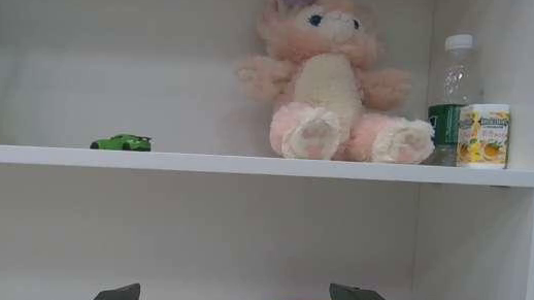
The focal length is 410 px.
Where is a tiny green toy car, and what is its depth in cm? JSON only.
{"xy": [123, 141], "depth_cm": 50.5}
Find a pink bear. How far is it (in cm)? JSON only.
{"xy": [322, 87], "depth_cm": 54.3}
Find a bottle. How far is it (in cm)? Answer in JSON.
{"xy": [457, 92], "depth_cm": 52.9}
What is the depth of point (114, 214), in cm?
67.0
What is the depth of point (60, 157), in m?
0.42
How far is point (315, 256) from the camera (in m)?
0.69
